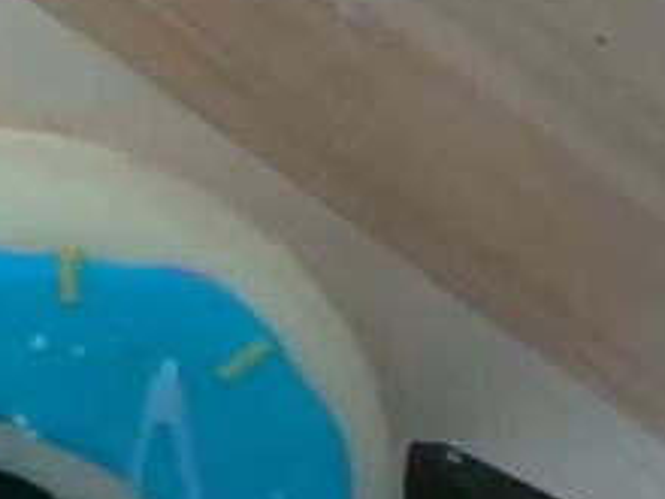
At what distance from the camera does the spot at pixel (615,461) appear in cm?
10.6

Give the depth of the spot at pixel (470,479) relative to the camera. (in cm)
9.8

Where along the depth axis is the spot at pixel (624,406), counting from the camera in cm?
10.4

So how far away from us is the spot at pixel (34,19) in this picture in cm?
9.0

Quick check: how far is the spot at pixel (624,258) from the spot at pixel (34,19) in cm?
6.1

